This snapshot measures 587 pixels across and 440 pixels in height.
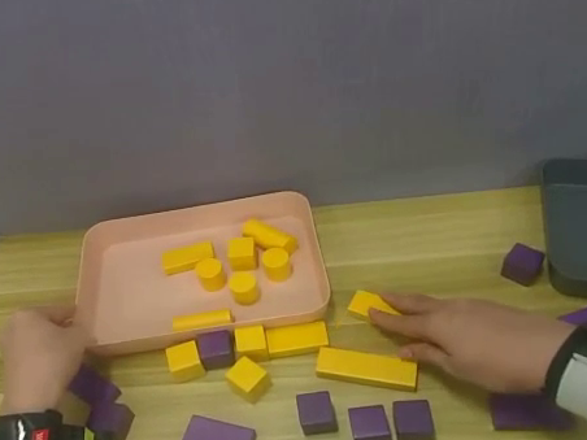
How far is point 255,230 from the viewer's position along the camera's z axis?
2.182 ft

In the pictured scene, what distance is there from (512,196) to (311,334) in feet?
1.00

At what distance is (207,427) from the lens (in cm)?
52.5

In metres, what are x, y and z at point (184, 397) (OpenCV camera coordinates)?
(-0.105, 0.187, 0.557)

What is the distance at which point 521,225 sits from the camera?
26.11 inches

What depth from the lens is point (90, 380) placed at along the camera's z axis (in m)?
0.56

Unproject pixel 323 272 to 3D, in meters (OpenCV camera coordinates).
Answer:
(0.031, 0.062, 0.632)

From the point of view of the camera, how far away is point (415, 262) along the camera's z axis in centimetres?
62.6

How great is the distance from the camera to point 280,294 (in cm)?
63.8

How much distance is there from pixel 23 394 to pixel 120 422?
103mm

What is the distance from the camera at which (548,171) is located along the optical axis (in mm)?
674

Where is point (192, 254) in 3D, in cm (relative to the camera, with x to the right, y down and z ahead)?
(-11.4, 4.3, 65.0)

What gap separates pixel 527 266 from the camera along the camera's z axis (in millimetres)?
607

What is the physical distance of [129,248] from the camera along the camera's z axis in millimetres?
686

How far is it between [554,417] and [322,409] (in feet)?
0.63

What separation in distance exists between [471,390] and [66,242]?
49.5 centimetres

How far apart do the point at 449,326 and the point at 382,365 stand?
89 millimetres

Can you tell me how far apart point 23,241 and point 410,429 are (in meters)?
0.52
